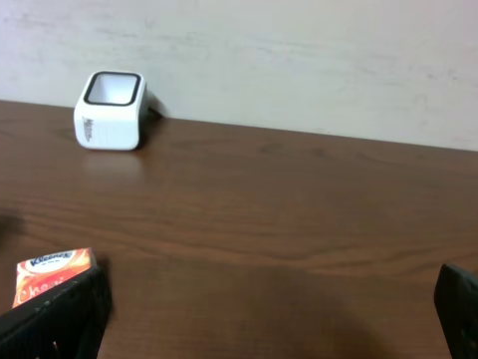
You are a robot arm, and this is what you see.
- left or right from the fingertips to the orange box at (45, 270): Left
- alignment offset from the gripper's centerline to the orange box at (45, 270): 17 centimeters to the left, 10 centimeters down
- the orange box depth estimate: 25 centimeters
